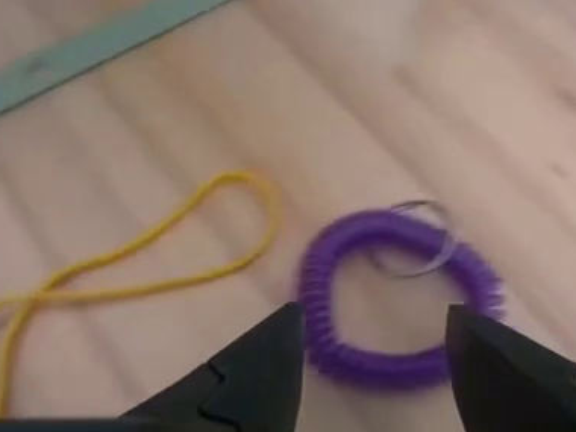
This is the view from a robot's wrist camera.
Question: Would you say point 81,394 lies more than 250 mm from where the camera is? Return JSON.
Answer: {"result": false}

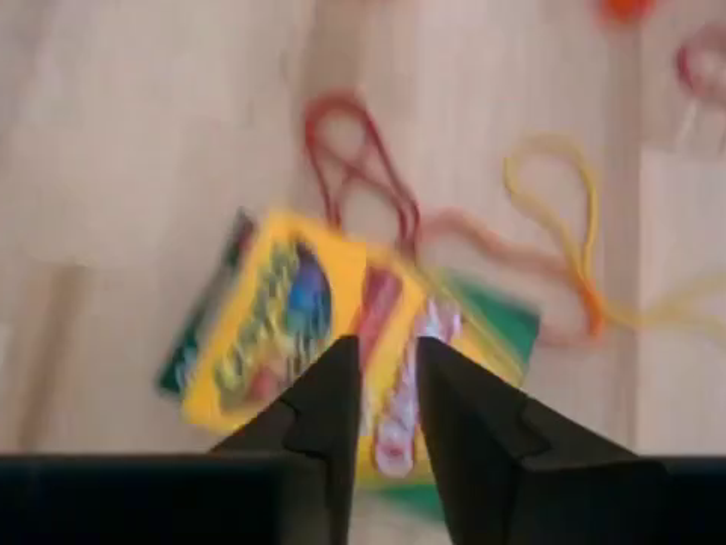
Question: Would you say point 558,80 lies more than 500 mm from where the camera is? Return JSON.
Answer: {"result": false}

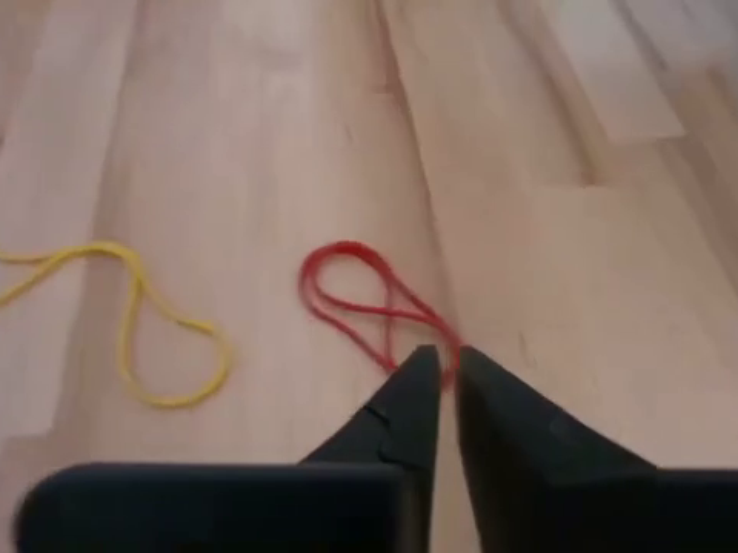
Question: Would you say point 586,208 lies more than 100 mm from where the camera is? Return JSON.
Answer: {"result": true}

